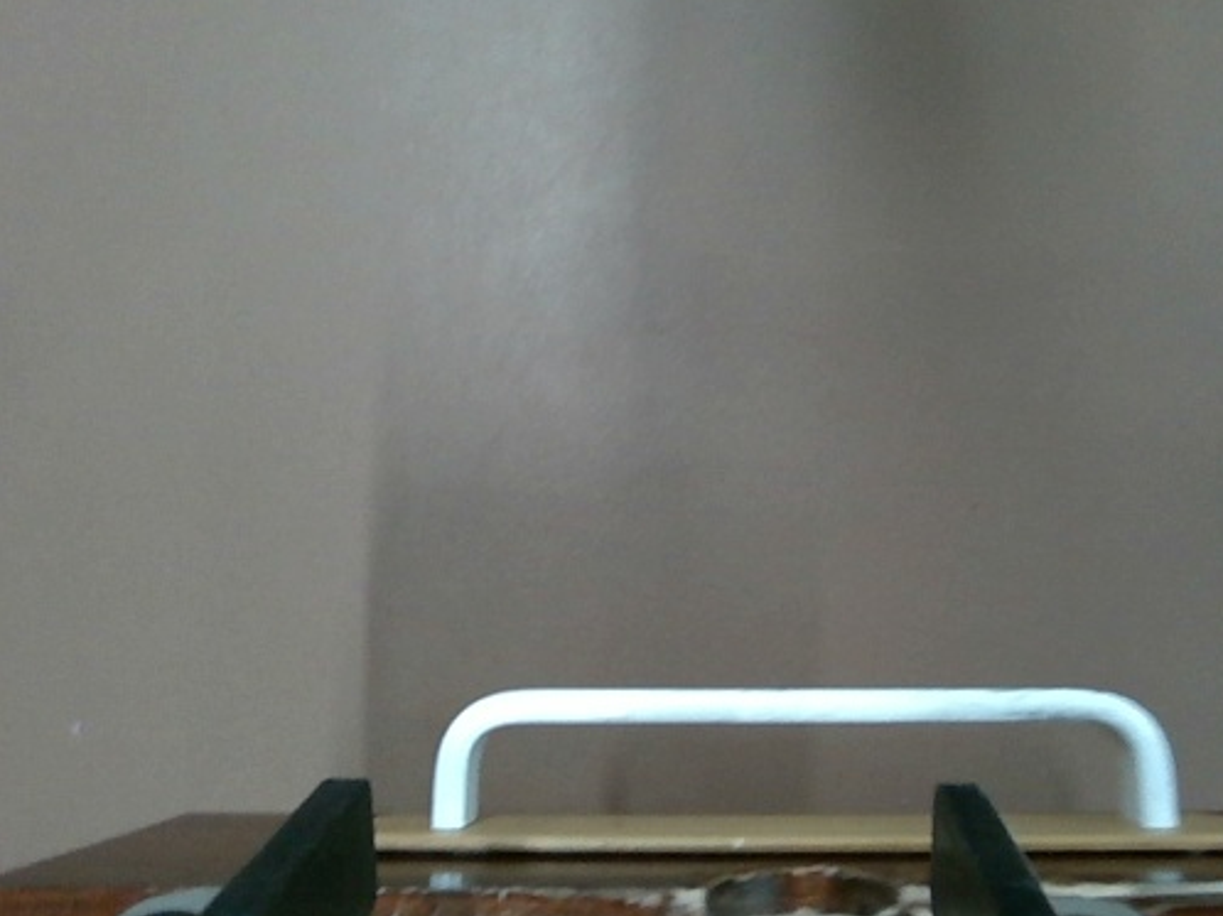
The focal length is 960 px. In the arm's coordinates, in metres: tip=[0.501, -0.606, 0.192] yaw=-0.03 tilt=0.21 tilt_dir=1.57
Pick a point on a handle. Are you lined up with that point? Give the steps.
Handle: at (516, 708)
Where the gripper would land: (691, 704)
Error right in the image ≈ -0.034 m
Error up in the image ≈ 0.016 m
Image right, in the arm's axes = (cos(yaw), sin(yaw)) = (cos(-0.03), sin(-0.03)) = (1.000, -0.030)
Image up, in the arm's axes = (-sin(yaw), cos(yaw)) = (0.030, 1.000)
Move = error right × image right + error up × image up = -0.034 × (1.000, -0.030) + 0.016 × (0.030, 1.000) = (-0.034, 0.017) m
Goal = tip + move = (0.501, -0.606) + (-0.034, 0.017) = (0.467, -0.589) m
Length of the move = √((-0.034)² + 0.017²) = 0.038 m
Lined up (within 0.02 m)? 0.038 ≥ 0.02, so no
